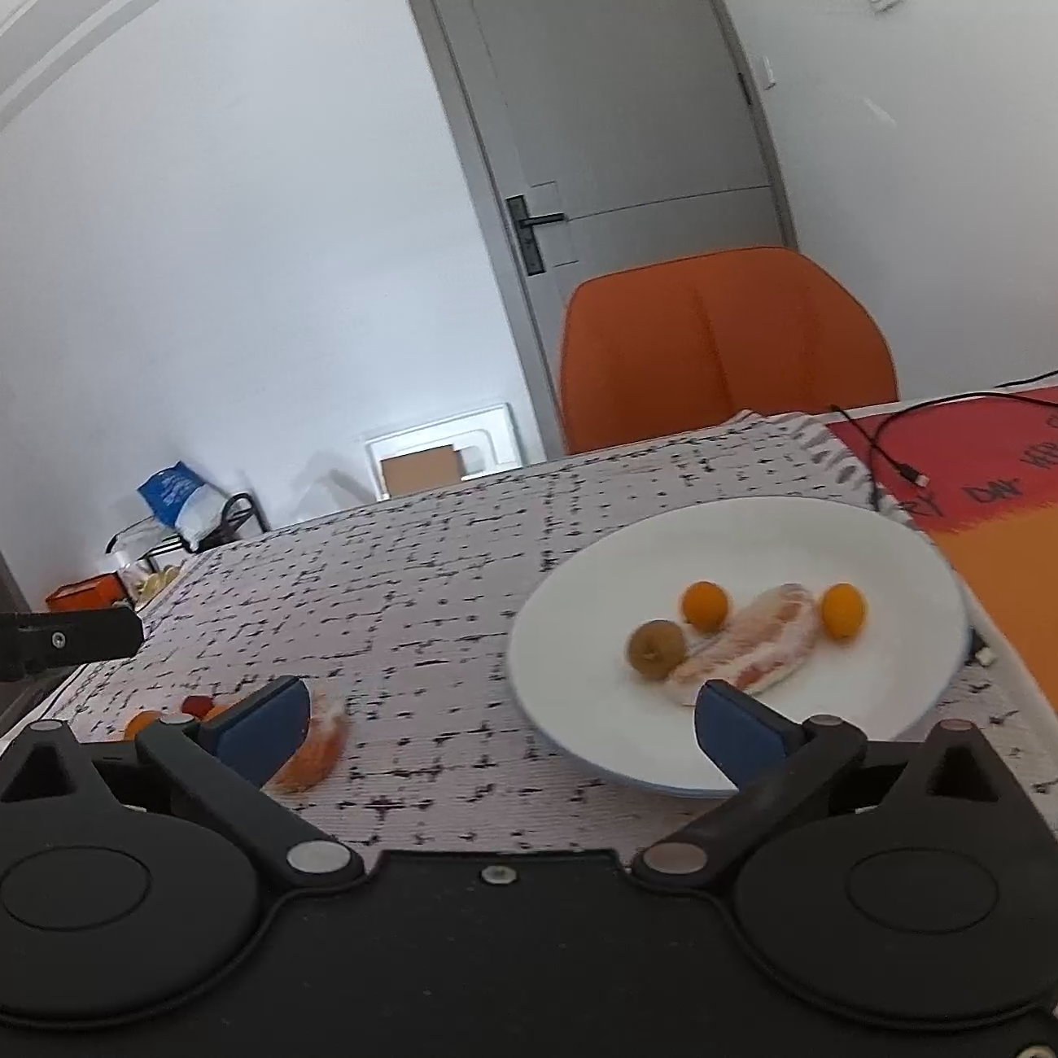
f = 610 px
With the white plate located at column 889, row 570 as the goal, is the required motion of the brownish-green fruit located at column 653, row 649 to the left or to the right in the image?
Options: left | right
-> right
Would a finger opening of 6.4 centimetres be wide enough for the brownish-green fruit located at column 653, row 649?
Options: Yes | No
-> Yes
